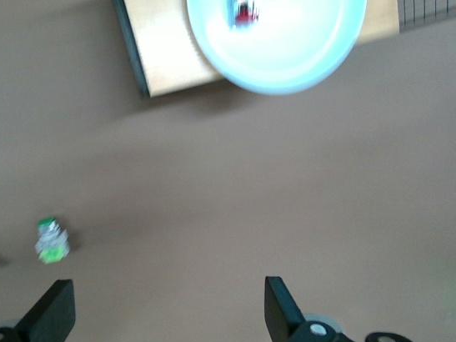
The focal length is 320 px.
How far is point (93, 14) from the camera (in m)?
0.464
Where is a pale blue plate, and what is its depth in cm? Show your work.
Position in the image: (307, 30)
Edge pixels: (191, 26), (361, 26)
Apparent span = 361 - 191 = 170 px
Physical span ~ 17.8 cm
Depth = focal length * physical span / apparent span = 320 * 17.8 / 170 = 33.5 cm
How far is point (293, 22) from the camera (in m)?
0.337
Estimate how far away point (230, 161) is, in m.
0.534
